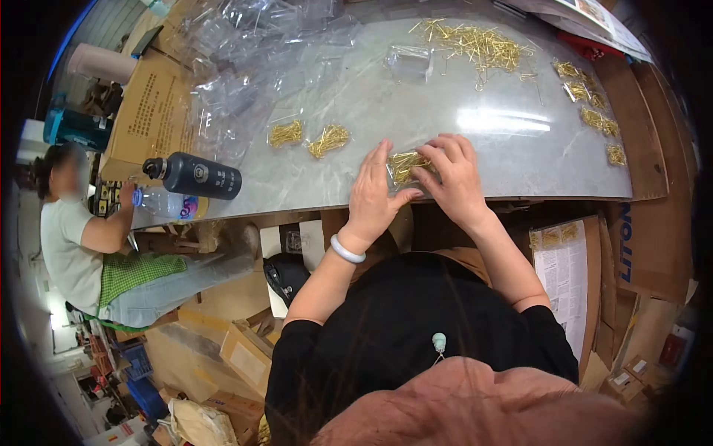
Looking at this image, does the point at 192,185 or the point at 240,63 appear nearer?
the point at 192,185

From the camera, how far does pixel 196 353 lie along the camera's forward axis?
4.273ft

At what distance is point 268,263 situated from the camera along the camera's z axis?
0.677 m

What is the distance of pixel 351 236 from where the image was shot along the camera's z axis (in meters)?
0.342

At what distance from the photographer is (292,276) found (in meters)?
0.625

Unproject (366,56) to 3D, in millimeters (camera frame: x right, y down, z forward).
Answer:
(15, -356, 373)

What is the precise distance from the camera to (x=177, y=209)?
39.0cm

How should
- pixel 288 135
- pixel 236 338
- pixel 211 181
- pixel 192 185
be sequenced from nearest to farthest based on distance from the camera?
1. pixel 192 185
2. pixel 211 181
3. pixel 288 135
4. pixel 236 338

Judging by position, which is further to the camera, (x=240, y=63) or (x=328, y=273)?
(x=240, y=63)

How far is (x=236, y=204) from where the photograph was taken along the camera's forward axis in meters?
0.432

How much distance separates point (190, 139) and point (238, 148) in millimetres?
136

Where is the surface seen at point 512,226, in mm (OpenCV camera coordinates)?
(511, -8, 637)

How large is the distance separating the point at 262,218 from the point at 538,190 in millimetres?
1236

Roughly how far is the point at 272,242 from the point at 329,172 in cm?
43.9

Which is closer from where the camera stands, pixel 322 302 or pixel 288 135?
pixel 322 302

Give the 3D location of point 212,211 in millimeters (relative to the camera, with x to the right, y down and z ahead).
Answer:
(-329, -40, 436)

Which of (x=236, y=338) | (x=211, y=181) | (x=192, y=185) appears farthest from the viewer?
(x=236, y=338)

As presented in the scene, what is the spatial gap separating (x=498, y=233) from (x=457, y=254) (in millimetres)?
178

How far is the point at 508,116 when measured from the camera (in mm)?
318

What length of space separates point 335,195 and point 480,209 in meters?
0.233

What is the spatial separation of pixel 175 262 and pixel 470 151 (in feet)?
3.069

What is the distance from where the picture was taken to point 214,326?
132.2 centimetres

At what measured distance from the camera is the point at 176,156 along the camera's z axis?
268mm
